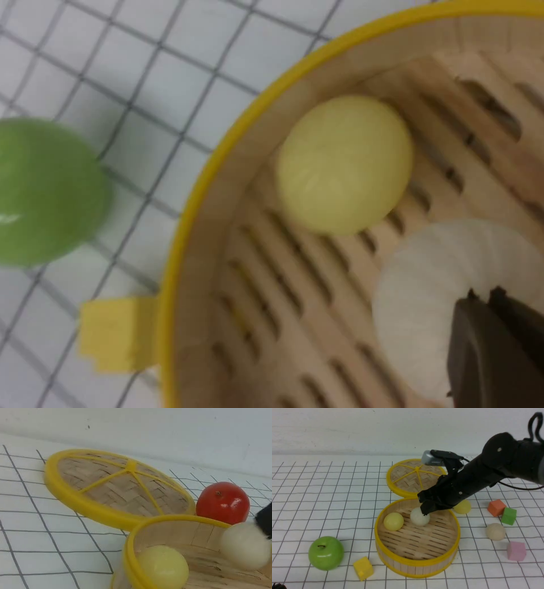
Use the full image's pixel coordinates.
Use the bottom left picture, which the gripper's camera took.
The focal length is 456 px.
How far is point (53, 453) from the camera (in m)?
0.685
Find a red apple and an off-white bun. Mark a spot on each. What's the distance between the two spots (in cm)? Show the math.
Red apple: at (223, 503), depth ≈ 63.1 cm
Off-white bun: at (245, 548), depth ≈ 48.1 cm
Gap across the image ≈ 6.8 cm
Depth gap = 63.1 - 48.1 = 15.0 cm
Distance = sqrt(gap across the image^2 + depth gap^2) = sqrt(6.8^2 + 15.0^2) = 16.5 cm
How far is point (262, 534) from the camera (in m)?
0.480
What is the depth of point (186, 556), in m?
0.512
